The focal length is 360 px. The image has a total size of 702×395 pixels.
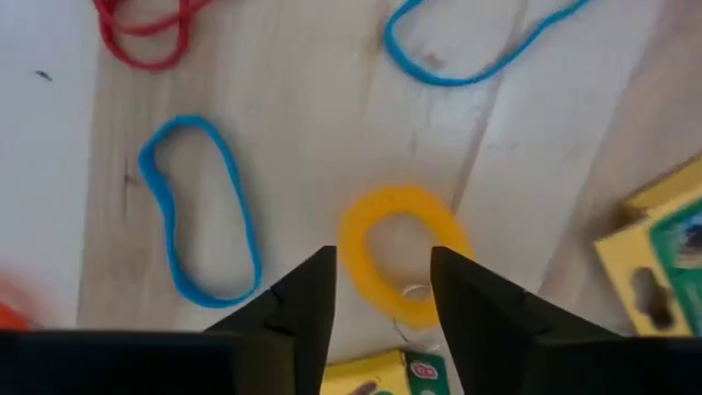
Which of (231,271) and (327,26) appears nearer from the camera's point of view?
(327,26)

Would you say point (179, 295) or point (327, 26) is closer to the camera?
point (327, 26)

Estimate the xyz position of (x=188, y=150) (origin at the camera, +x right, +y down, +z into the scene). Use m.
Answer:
(-0.058, -0.017, 0.126)

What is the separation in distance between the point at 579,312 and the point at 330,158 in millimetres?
121

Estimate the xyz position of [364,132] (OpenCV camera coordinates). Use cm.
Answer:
(0.5, -2.4, 12.6)

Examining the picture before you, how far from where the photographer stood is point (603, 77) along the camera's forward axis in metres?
0.124

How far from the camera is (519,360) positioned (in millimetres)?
60

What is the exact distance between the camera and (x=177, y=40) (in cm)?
11.6

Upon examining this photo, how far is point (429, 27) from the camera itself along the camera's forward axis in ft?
0.387

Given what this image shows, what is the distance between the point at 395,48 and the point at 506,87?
4.1cm

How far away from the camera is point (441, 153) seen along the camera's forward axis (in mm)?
129

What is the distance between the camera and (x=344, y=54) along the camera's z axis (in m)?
0.119

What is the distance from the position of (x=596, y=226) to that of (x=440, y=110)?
7.8 centimetres

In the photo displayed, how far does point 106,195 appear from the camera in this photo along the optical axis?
0.421 feet

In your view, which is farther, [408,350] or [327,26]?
[408,350]

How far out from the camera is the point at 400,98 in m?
0.123

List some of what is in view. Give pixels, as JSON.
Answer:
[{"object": "yellow band", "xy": [397, 247]}, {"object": "blue band", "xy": [200, 209]}]

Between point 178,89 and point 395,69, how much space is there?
74 mm
